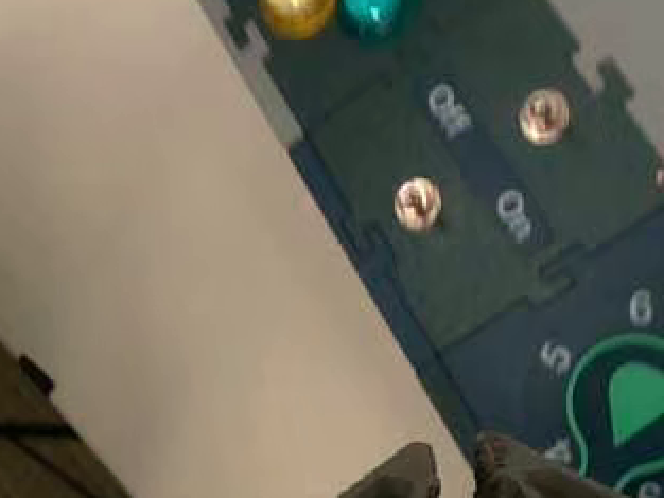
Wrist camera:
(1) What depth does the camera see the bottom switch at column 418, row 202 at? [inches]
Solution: 12.8
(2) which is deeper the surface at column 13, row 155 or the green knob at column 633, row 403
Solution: surface at column 13, row 155
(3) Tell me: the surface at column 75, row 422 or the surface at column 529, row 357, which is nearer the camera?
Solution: surface at column 529, row 357
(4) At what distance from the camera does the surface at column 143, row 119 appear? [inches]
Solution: 19.2
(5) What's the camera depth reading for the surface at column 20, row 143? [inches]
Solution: 20.6
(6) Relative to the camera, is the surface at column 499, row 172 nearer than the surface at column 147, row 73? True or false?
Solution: True
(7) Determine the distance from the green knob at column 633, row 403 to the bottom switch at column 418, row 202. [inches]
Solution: 4.1
